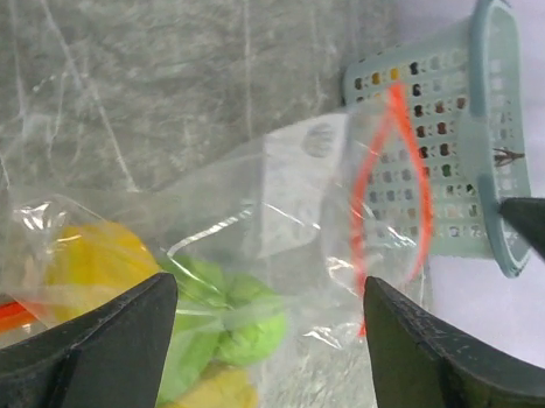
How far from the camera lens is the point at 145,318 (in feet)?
0.393

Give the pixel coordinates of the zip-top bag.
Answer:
[266, 204]

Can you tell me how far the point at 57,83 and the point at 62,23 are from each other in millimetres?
38

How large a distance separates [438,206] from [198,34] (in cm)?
29.8

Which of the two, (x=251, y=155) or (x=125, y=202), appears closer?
(x=125, y=202)

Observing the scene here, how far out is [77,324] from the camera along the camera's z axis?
100 mm

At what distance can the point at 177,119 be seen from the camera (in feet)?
1.170

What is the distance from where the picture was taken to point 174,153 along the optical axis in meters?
0.351

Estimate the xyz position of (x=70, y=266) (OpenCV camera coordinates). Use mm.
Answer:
(-107, 33, 244)

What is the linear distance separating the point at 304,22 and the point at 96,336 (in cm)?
47.1

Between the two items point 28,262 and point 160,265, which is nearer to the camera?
point 28,262

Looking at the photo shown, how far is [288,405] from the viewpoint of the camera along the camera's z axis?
434mm

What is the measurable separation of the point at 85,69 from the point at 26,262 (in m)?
0.128

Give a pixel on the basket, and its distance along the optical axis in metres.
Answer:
(483, 124), 0.434 metres

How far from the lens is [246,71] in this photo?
0.424 m

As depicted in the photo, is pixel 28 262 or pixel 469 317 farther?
pixel 469 317

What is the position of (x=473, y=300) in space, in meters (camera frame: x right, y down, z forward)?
(0.346, 0.166, 0.765)

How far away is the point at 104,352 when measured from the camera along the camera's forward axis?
94 millimetres

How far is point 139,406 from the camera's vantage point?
0.114 metres
